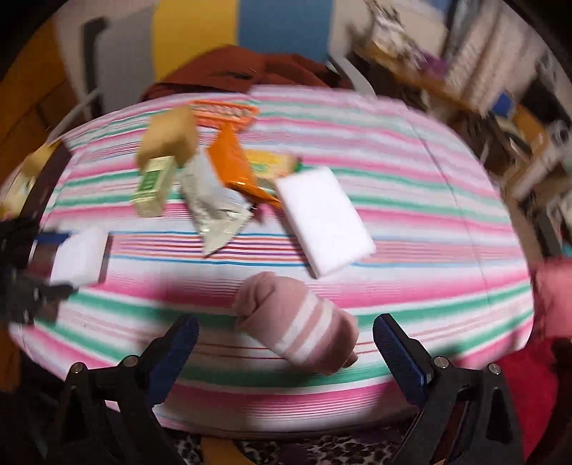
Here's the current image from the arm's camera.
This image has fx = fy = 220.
Report the depth value at the point at (282, 282).
A) 36mm B) 141mm C) 71mm D) 280mm
B) 141mm
How far off is the point at (425, 156) from whoever took this picture?
A) 610mm B) 293mm C) 2646mm D) 1270mm
B) 293mm
Could you tell me how far apart the point at (335, 343) and the point at (425, 156) really are?
A) 345mm B) 179mm
A) 345mm
What's the 3D distance the point at (159, 241) to the point at (352, 136)?
A) 583mm B) 78mm C) 298mm D) 153mm
C) 298mm
